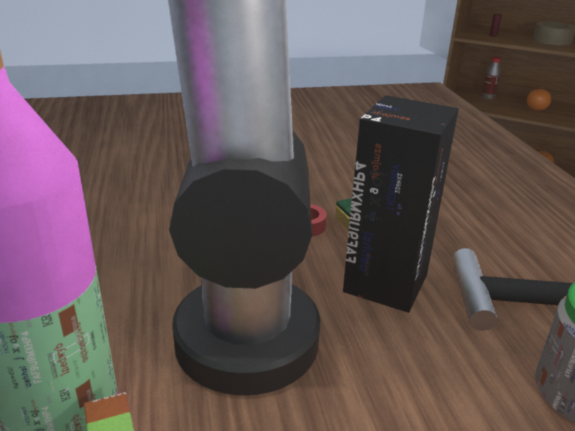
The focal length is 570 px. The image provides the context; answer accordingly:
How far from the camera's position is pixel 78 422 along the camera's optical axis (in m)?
0.40

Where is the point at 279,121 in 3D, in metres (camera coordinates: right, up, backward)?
(-0.005, 0.068, -0.413)

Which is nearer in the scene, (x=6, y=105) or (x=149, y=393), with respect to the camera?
(x=6, y=105)

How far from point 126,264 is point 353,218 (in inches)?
10.62

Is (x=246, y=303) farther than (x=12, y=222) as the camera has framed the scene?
Yes

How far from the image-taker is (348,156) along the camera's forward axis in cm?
92.9

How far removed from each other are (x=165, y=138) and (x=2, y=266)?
2.195 ft

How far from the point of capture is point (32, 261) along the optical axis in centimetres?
32.8

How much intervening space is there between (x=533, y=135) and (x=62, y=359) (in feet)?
6.65

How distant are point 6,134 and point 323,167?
624 millimetres

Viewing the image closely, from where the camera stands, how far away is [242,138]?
0.40m

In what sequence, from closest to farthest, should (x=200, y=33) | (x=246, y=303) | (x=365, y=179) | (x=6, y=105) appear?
(x=6, y=105) < (x=200, y=33) < (x=246, y=303) < (x=365, y=179)

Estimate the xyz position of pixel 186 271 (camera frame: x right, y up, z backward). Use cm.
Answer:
(-11.4, -6.4, -64.8)

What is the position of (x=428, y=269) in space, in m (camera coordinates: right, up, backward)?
(0.164, -0.063, -0.666)

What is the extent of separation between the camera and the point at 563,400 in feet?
1.56

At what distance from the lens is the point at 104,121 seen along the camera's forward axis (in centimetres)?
103.1

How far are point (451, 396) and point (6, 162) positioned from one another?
40.0 centimetres

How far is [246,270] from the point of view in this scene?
439 mm

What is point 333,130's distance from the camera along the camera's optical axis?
1025mm

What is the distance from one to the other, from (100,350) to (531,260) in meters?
0.52

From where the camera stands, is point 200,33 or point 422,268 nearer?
point 200,33

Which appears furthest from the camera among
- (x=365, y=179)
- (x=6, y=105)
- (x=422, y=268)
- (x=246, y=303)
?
(x=422, y=268)

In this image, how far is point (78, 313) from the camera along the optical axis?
0.37m
